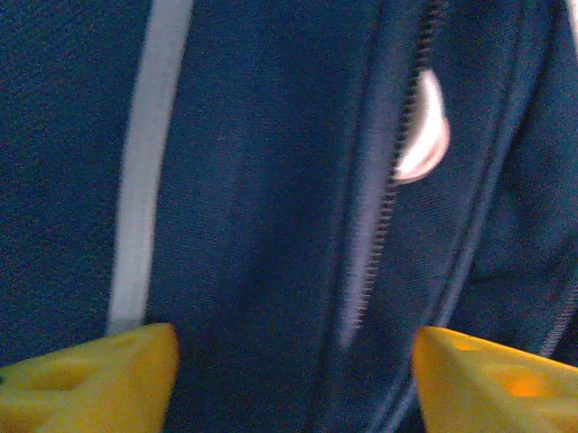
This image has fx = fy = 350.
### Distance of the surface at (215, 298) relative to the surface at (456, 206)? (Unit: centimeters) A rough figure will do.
8

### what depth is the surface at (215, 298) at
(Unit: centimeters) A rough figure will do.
8

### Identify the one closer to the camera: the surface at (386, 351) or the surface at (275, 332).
surface at (275, 332)

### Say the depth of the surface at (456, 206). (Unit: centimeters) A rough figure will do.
11

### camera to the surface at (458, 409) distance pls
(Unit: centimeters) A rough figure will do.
7

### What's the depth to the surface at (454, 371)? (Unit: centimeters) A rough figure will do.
7

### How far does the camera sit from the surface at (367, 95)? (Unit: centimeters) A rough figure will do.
8

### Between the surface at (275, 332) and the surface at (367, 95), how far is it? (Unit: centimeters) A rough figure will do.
6

